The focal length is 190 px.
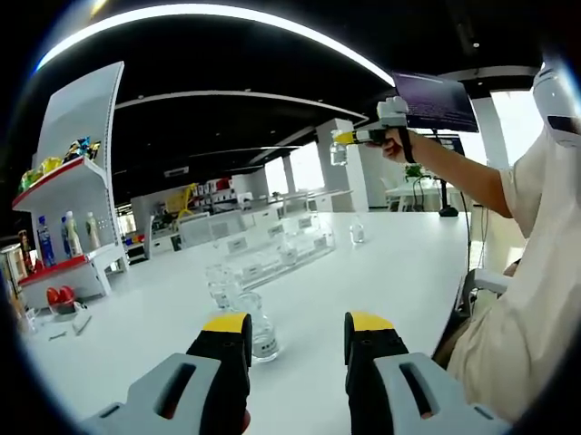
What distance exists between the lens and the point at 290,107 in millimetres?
3527

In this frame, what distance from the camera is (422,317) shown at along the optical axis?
0.679ft

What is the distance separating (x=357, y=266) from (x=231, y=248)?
1.018 feet

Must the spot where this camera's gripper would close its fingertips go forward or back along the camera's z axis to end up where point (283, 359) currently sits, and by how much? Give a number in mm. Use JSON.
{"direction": "forward", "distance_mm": 78}

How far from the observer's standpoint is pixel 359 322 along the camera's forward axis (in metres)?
0.087

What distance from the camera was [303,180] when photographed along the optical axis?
5562 mm

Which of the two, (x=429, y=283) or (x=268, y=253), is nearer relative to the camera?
(x=429, y=283)

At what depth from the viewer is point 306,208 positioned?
3.120 meters

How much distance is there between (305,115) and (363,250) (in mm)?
4365

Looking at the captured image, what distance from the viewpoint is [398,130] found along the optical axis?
344 mm

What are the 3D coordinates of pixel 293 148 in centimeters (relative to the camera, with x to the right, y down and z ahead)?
(-9.2, -217.7, 545.3)

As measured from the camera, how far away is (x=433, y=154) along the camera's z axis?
0.321 meters

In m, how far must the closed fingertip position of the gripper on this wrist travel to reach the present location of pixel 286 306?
0.235

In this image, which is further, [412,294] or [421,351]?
[412,294]

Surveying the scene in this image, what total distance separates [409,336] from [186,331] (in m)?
0.366

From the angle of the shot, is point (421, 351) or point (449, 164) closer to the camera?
point (421, 351)

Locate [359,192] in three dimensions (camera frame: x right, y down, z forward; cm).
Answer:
(154.2, -70.6, 455.8)

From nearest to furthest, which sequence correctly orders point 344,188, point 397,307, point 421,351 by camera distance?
1. point 421,351
2. point 397,307
3. point 344,188

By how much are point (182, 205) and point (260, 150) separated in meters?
3.576

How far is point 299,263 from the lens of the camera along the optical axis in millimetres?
513

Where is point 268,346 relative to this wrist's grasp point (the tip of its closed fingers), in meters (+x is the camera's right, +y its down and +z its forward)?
(-0.032, 0.104, 0.074)

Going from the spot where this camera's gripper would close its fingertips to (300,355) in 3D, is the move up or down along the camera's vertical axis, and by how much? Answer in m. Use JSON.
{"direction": "down", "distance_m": 0.124}

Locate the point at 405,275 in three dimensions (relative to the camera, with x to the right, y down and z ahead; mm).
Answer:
(221, 110, 336)

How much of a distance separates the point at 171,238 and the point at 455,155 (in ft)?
8.572

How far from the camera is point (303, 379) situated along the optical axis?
16.4 cm

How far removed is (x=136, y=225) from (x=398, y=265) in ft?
20.879

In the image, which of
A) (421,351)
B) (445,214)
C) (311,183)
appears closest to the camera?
(421,351)
